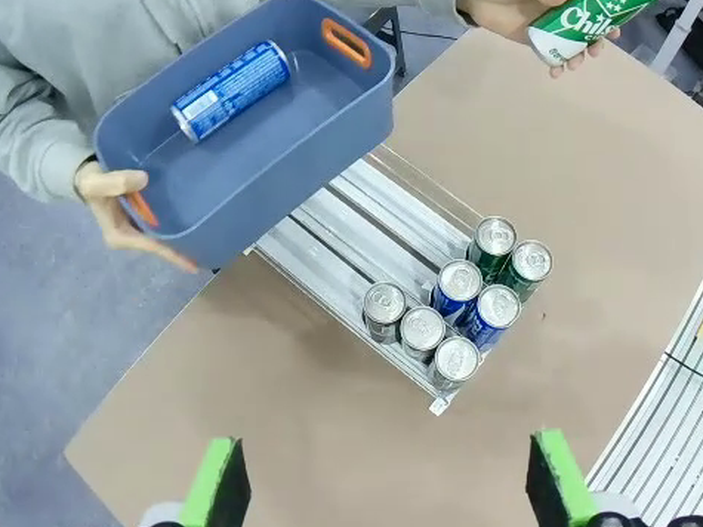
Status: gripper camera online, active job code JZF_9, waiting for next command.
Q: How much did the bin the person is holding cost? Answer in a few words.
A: Can't tell from the photo.
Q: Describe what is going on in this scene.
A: A person in a light grey top holds a blue bin with a can lying in it in one hand and a green can in the other. Below, a rack with sloping metal lanes holds several upright cans on a tan surface. Two green and black gripper fingers show at the bottom edge of the photo.
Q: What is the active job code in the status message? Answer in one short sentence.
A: The active job code is JZF_9.
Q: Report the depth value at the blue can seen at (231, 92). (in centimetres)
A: 59.5 centimetres
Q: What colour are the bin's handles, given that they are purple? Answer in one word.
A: Orange
